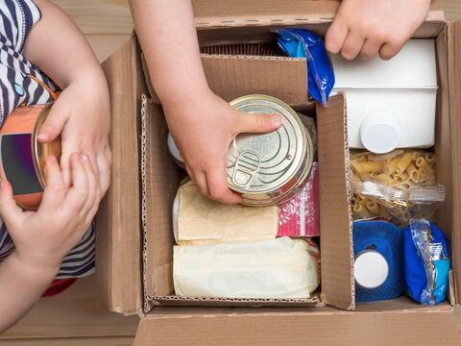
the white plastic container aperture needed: 11.9 centimetres
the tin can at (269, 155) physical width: 10.3 centimetres
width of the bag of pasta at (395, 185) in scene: 9.8 centimetres
